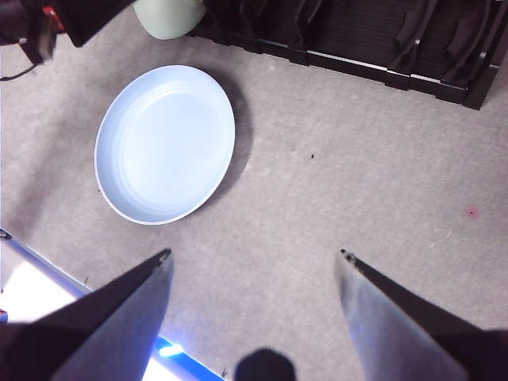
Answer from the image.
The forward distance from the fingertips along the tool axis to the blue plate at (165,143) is 337 mm.
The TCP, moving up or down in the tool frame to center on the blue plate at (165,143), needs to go 39 mm down.
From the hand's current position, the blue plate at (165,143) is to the left.
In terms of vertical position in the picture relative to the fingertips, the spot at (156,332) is further down.
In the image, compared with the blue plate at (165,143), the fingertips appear lower.
